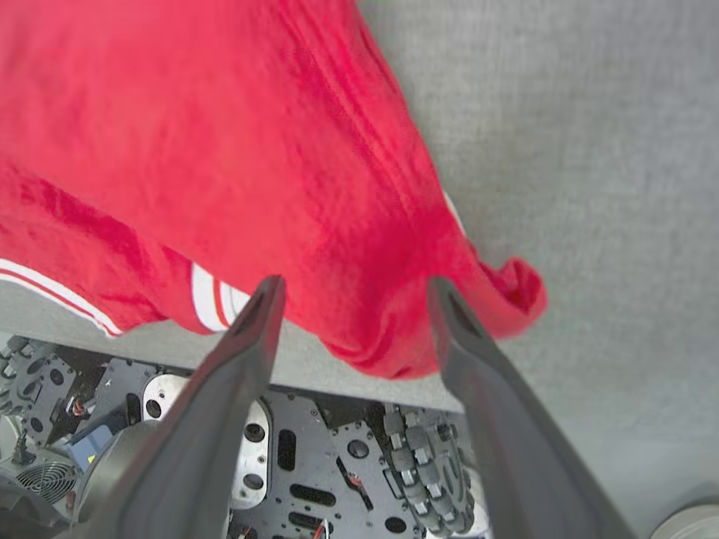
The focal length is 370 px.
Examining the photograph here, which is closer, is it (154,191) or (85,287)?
(154,191)

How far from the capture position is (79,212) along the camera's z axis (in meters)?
0.172

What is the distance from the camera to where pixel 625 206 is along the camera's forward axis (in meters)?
0.126

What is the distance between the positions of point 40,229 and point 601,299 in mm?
260

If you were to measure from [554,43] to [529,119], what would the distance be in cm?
2.5

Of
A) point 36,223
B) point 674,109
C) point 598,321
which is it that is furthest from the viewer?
point 36,223

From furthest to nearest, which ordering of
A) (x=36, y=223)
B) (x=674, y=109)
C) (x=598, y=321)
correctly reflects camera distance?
(x=36, y=223) → (x=598, y=321) → (x=674, y=109)

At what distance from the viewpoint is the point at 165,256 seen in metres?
0.166

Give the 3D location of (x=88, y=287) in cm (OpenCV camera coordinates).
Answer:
(-14.1, 1.0, 18.3)

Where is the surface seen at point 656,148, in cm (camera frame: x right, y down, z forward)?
(9.9, -4.0, 12.0)

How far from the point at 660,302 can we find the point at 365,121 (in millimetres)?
126

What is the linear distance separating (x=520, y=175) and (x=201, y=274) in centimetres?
13.8

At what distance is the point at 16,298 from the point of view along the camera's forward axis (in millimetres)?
207

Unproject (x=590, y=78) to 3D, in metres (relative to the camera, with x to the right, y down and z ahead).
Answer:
(0.076, -0.063, 0.119)

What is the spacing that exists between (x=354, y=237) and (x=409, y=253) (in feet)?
0.073

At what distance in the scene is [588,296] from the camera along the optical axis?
14.0cm

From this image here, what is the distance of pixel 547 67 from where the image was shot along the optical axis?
12.0 centimetres

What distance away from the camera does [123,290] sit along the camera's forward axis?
179mm

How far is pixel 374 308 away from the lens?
148 mm

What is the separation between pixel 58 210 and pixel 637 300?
0.842 ft

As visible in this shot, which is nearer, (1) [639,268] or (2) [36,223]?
(1) [639,268]

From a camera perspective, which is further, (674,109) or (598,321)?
(598,321)

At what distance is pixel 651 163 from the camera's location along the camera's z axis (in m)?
0.122
